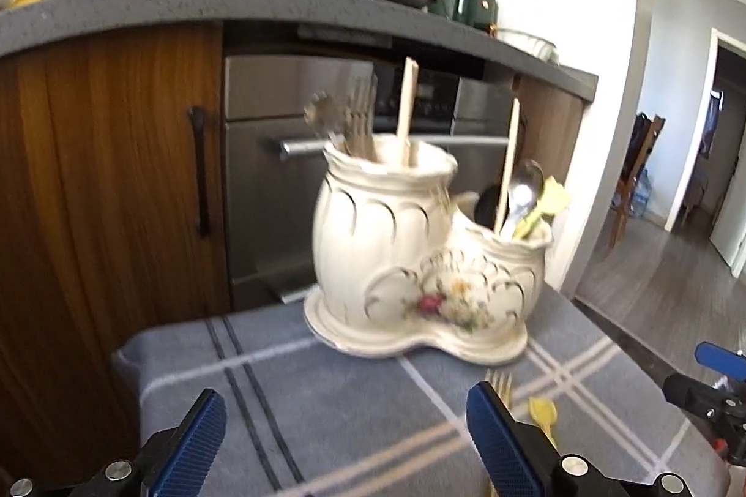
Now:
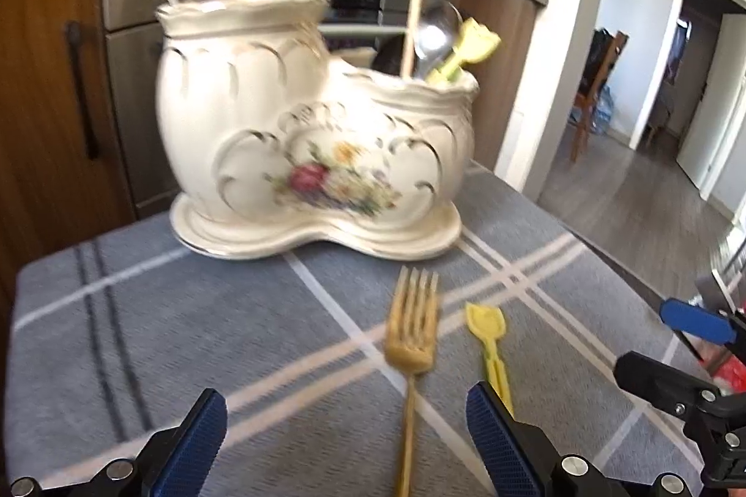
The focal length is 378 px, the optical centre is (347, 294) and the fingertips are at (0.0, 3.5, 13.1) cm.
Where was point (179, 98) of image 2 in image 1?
[345, 233]
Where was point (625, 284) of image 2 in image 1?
[649, 379]
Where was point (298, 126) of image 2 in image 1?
[431, 266]
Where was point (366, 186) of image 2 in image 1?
[471, 312]
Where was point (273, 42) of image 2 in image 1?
[423, 203]
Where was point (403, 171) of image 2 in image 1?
[499, 303]
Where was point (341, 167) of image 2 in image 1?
[455, 297]
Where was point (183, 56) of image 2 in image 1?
[353, 201]
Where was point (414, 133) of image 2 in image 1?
[510, 277]
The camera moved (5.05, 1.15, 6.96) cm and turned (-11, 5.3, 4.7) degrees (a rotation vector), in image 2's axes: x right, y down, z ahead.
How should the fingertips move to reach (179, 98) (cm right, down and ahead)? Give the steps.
Match in image 1: (345, 233)
Lens distortion: too large to triangulate
Depth ≈ 14.2 cm
Right of the camera ≈ -7.6 cm
Down from the camera ≈ -8.9 cm
From the fingertips = (right, down, depth) - fingertips = (-7.6, -8.9, 14.2) - (0.0, 3.5, 13.1) = (-7.6, -12.4, 1.1) cm
Would closing now pinch that exact spot? no
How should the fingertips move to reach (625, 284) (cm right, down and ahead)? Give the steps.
Match in image 1: (649, 379)
Lens distortion: too large to triangulate
Depth ≈ 25.4 cm
Right of the camera ≈ 23.3 cm
Down from the camera ≈ -0.9 cm
From the fingertips = (right, down, depth) - fingertips = (23.3, -0.9, 25.4) - (0.0, 3.5, 13.1) = (23.3, -4.4, 12.3) cm
Would closing now pinch that exact spot? no
